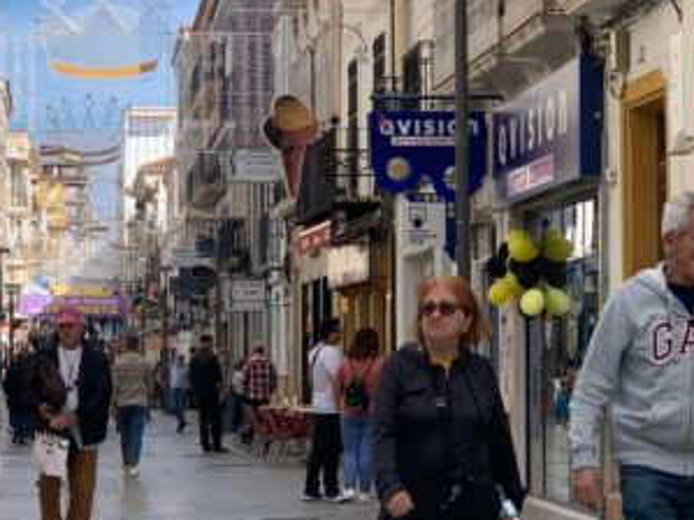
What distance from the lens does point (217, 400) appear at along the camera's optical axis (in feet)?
114

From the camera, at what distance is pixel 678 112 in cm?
1651

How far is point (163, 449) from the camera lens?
3731 cm

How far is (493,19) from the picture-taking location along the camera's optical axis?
22.7m

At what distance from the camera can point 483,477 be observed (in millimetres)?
8232

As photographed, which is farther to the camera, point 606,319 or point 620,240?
point 620,240

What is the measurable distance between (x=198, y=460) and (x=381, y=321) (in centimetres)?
391

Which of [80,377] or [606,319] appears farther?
[80,377]

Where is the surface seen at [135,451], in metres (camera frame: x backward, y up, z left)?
(-28.28, -2.49, 2.74)

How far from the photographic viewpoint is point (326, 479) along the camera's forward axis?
2284cm

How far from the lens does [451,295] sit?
329 inches

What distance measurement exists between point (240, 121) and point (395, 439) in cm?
4397

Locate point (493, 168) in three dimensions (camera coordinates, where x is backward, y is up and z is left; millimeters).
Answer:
(-23677, 995, -1587)

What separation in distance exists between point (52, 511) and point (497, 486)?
8.26 metres

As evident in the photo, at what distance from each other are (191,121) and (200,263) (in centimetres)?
1000

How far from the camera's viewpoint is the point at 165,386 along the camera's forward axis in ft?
206

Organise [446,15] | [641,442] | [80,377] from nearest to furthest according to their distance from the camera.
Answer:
[641,442]
[80,377]
[446,15]

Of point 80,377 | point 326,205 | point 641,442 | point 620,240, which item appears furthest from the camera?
point 326,205

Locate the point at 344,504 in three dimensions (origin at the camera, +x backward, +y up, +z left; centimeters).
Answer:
(-2197, -247, 2)

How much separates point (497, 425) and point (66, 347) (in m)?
7.79

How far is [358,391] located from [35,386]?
5.07m

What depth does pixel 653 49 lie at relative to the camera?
1750 centimetres
